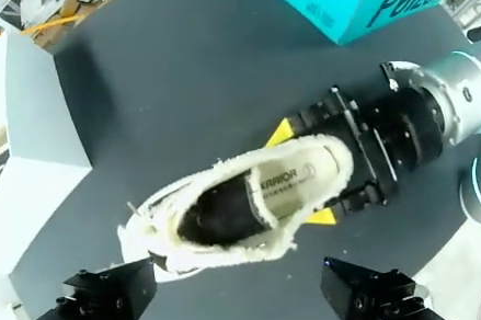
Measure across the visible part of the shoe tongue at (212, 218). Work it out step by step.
Physical span ≈ 7.6 cm
Edges: (178, 233), (262, 198)
Span in the image = √((262 − 178)² + (233 − 198)²) = 91 px
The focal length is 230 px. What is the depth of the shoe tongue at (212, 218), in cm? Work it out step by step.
Distance = focal length × physical span ÷ span in the image = 230 × 7.6 ÷ 91 = 19.2 cm
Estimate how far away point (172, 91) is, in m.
0.279
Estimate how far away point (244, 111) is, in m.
0.270
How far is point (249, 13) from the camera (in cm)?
27.7
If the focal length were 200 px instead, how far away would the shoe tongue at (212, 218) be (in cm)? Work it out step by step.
Distance = focal length × physical span ÷ span in the image = 200 × 7.6 ÷ 91 = 16.7 cm
